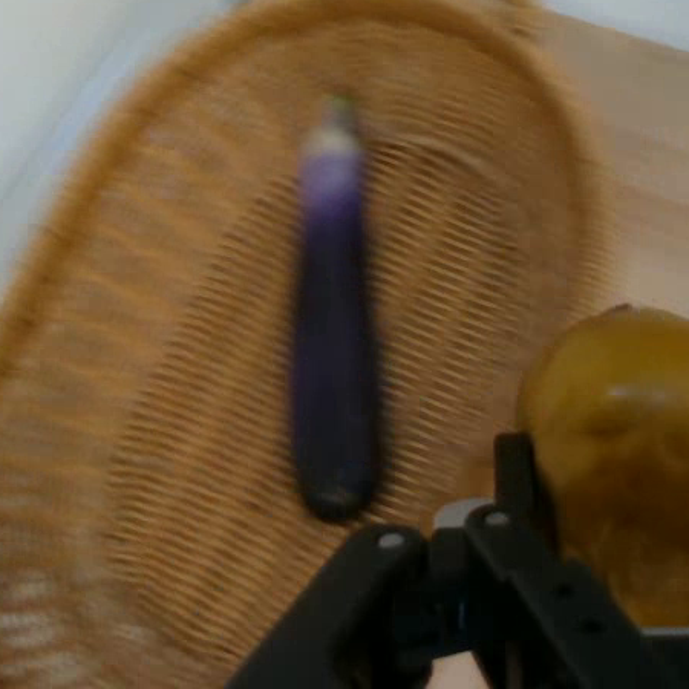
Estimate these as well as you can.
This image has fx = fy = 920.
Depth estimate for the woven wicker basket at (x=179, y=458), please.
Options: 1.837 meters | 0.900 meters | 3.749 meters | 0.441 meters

0.441 meters

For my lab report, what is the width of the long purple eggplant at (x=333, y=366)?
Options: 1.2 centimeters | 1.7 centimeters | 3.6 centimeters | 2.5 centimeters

3.6 centimeters

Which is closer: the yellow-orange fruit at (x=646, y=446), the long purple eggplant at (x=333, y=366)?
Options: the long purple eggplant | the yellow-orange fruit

the yellow-orange fruit

